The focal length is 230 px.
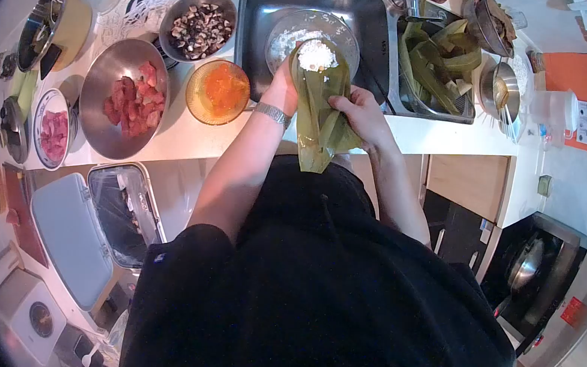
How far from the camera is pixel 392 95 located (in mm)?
541

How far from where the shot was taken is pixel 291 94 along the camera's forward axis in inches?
13.28

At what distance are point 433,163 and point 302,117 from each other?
1384mm

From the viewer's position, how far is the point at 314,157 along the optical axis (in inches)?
12.49

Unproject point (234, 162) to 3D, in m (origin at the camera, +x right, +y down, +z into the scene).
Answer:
(-0.083, -0.028, 0.314)

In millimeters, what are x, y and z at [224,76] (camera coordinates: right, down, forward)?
(-139, -206, 400)

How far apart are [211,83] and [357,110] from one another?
29.3 centimetres

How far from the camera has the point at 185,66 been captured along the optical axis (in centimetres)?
42.4

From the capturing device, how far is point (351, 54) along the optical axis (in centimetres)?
57.8

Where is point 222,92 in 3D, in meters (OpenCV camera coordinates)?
(-0.146, -0.181, 0.421)

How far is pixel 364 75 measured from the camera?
0.585m

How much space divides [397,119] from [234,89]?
16.21 inches

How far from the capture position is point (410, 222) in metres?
0.330

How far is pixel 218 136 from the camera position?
48.4 cm

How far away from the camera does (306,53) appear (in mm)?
332
